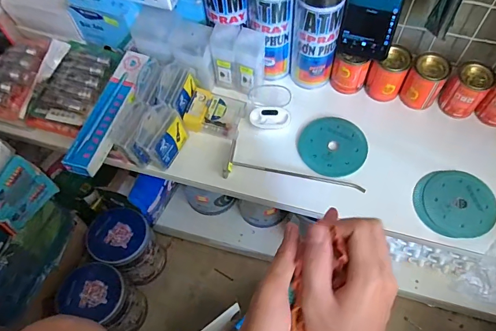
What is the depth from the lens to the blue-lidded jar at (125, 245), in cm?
76.1
